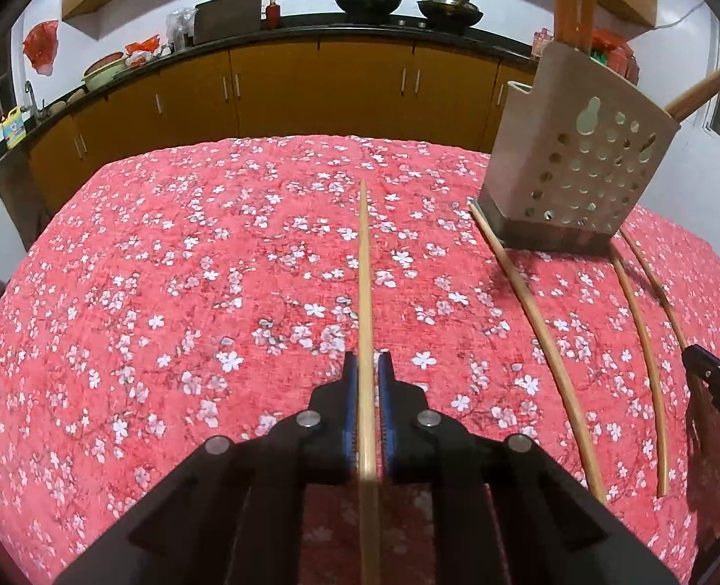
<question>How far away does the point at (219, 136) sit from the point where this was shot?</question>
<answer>112.3 centimeters</answer>
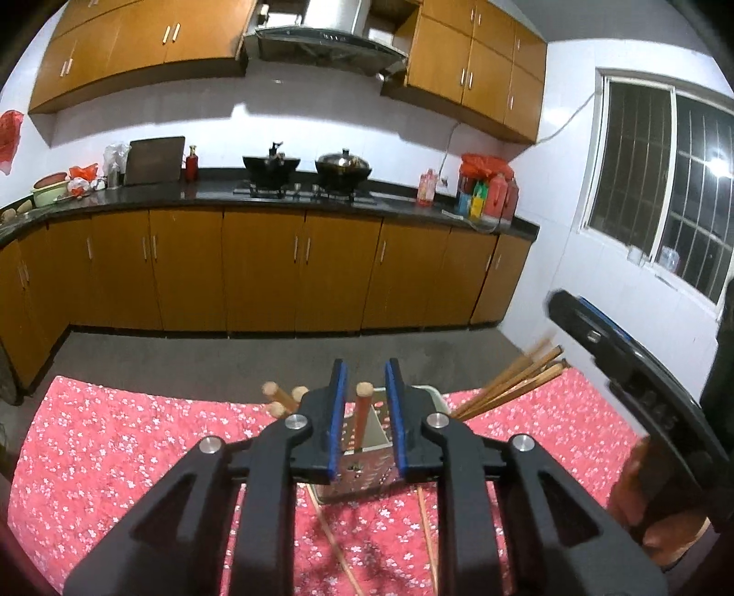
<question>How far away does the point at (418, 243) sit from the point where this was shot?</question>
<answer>145.8 centimeters</answer>
